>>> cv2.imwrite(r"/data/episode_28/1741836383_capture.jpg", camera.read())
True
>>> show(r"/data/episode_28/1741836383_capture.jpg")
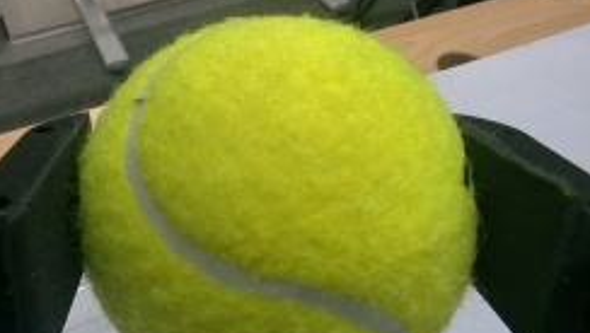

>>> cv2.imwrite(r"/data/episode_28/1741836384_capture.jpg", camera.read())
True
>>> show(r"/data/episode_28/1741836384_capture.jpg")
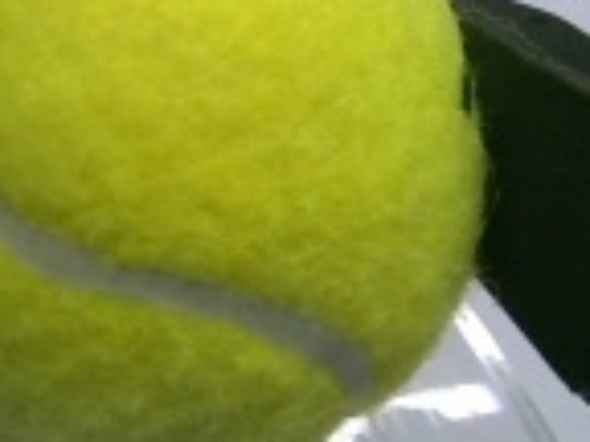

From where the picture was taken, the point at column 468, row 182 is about 0.10 metres away.
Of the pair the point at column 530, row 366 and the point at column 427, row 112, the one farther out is the point at column 530, row 366.
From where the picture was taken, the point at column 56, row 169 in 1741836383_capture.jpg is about 0.09 metres away.
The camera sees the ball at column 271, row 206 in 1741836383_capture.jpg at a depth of 0.08 metres.
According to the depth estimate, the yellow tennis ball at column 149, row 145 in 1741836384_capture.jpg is 0.08 metres from the camera.
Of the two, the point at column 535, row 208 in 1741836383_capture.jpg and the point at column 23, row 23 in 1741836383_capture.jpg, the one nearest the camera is the point at column 535, row 208 in 1741836383_capture.jpg.
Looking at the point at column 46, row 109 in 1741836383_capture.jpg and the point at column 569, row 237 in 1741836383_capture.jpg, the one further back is the point at column 46, row 109 in 1741836383_capture.jpg.
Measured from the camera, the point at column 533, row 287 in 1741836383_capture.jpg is 0.09 metres away.
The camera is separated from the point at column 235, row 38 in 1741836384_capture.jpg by 0.08 metres.
